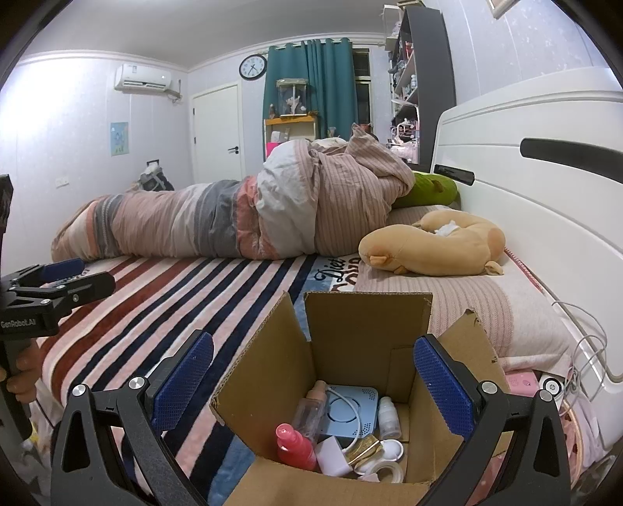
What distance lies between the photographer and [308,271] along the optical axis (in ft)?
2.208

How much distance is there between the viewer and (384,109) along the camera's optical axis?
2416mm

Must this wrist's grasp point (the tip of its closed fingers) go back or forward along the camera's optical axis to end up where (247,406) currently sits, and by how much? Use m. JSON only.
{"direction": "forward", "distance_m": 0.023}

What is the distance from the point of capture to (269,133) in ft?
8.710

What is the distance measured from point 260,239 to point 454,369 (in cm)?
68.5

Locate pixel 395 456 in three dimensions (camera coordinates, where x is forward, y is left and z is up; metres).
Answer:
(0.189, -0.093, -0.210)

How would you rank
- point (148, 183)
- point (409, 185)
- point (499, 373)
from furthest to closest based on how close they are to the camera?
point (148, 183) > point (409, 185) > point (499, 373)

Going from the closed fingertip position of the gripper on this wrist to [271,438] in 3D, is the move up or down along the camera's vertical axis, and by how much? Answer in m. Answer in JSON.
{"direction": "down", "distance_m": 0.117}

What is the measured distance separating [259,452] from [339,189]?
59.1 cm

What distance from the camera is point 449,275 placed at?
0.415 meters

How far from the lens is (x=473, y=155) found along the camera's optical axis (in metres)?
0.699

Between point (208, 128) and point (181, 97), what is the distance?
0.757m

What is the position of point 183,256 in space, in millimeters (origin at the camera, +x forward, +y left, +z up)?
(773, 458, 32)

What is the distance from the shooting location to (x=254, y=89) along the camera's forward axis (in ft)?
8.402

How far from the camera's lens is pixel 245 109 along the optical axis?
8.910 feet

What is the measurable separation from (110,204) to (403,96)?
2.395 metres

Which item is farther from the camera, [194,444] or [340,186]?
[340,186]

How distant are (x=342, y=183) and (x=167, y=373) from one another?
2.008 ft

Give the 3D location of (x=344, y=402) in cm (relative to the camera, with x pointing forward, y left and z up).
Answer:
(25.9, -4.2, -16.9)

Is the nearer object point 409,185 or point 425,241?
point 425,241

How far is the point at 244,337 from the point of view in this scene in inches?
17.07

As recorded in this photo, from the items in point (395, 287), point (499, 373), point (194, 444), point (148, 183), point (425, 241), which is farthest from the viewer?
point (148, 183)

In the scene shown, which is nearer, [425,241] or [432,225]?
[425,241]

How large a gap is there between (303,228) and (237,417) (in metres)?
0.559

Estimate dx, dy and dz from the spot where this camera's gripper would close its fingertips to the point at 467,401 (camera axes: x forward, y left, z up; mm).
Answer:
(-75, -48, -6)

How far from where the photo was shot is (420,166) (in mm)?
1281

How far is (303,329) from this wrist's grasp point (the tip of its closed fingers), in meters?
0.335
